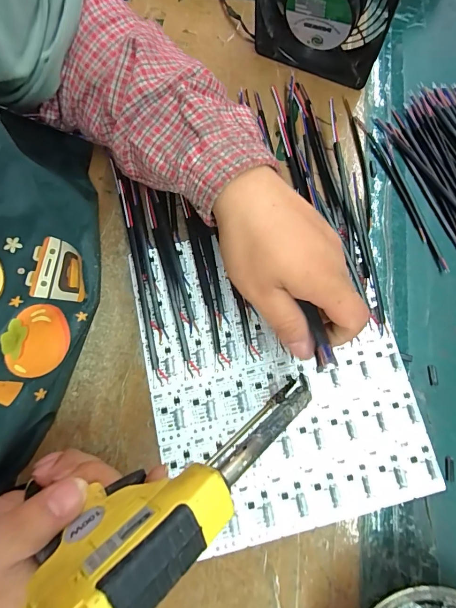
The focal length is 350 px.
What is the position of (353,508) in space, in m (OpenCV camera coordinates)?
(0.095, 0.148, 0.271)

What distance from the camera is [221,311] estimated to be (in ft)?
0.990

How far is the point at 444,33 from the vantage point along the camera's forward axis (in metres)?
0.326

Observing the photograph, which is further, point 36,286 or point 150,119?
point 36,286

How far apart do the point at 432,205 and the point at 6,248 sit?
34.6 cm

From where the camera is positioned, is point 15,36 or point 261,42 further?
point 261,42

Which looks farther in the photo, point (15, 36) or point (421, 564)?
point (421, 564)

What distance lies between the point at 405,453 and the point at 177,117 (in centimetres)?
29.7

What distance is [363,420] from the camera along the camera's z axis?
28.0 cm

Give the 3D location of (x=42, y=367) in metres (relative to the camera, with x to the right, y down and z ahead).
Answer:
(-0.129, 0.042, 0.266)

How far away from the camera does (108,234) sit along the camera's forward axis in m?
0.321

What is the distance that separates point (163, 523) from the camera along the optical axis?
0.175 meters

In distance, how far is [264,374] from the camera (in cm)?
29.2

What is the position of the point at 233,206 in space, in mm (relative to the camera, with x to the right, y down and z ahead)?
(5, -63, 215)

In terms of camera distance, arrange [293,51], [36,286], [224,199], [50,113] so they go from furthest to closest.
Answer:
[293,51]
[50,113]
[36,286]
[224,199]

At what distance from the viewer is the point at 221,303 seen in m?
0.303

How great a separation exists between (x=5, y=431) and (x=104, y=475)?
0.074 metres

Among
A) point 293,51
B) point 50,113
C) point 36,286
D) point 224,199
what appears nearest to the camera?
point 224,199

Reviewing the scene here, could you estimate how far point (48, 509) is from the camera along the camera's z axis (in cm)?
19.7

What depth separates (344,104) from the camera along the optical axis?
31.9cm

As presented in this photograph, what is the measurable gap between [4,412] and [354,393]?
9.88 inches

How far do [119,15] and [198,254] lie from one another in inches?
7.48

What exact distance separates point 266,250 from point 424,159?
0.716 feet
